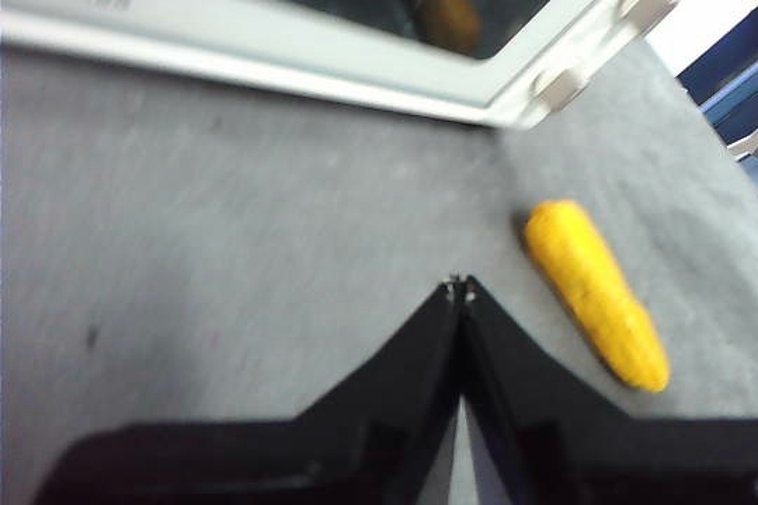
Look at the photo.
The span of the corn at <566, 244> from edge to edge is 4cm.
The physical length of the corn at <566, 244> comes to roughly 14cm.
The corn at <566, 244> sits 41cm from the camera.
